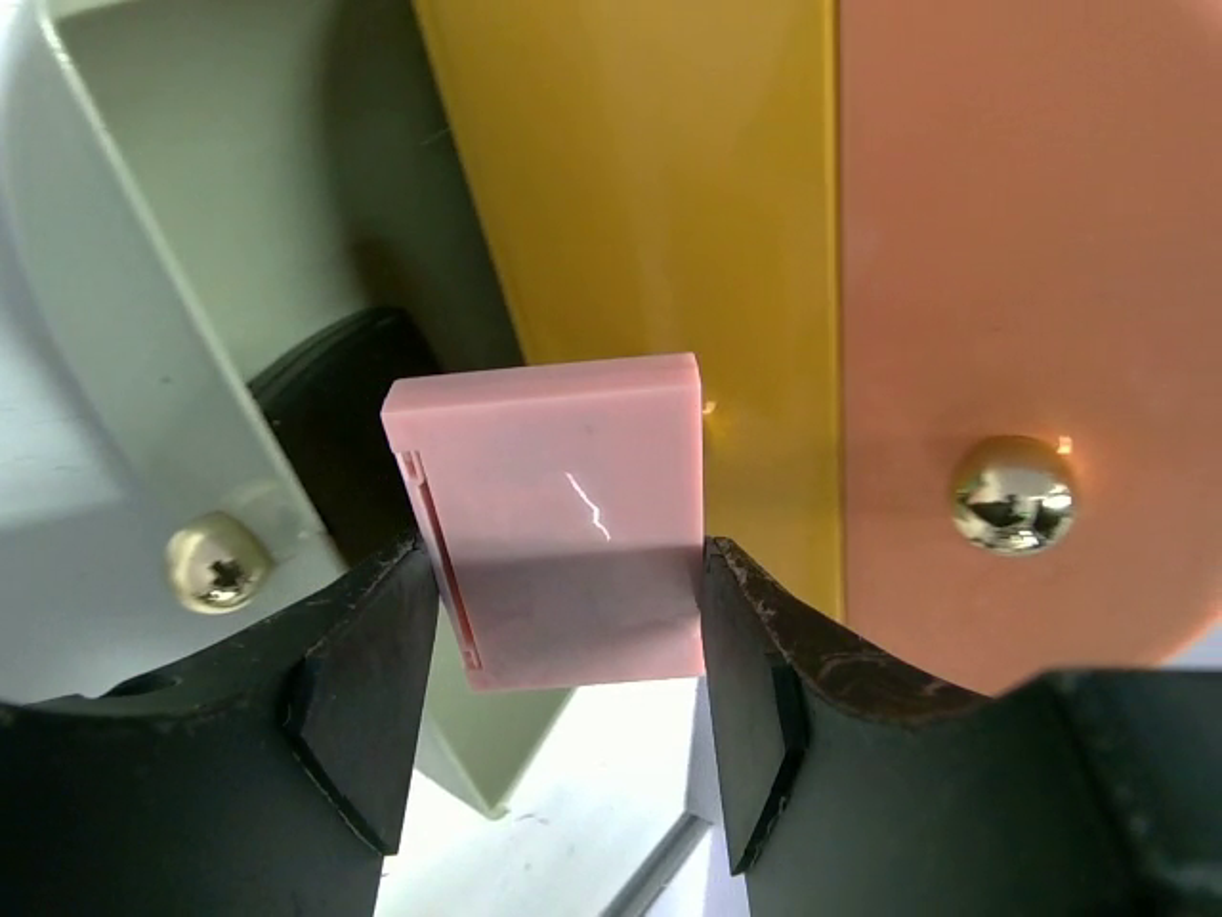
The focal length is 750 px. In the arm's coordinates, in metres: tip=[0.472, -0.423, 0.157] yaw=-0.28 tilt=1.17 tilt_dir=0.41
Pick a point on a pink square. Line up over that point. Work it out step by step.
Pink square: at (564, 518)
Where the gripper would land: (569, 550)
Gap right in the picture ≈ -0.014 m
Gap up in the picture ≈ 0.013 m
Picture right, in the arm's axes = (cos(yaw), sin(yaw)) = (cos(-0.28), sin(-0.28)) = (0.961, -0.276)
Picture up, in the arm's axes = (-sin(yaw), cos(yaw)) = (0.276, 0.961)
Move = gap right · picture right + gap up · picture up = -0.014 · (0.961, -0.276) + 0.013 · (0.276, 0.961) = (-0.010, 0.016) m
Target = tip + move = (0.472, -0.423) + (-0.010, 0.016) = (0.462, -0.407) m
Distance to move = √((-0.010)² + 0.016²) = 0.019 m
Lined up before moving (within 0.02 m)? 0.019 < 0.02, so yes
